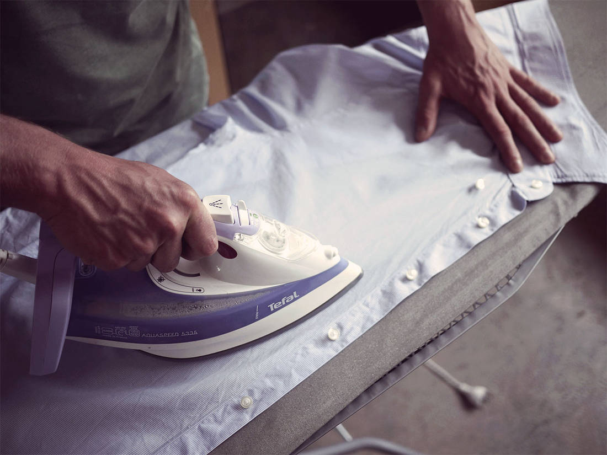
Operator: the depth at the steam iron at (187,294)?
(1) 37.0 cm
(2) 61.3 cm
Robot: (2)
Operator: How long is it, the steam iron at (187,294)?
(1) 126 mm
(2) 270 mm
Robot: (2)
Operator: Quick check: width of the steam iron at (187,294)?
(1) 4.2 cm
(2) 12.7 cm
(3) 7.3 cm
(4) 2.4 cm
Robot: (2)
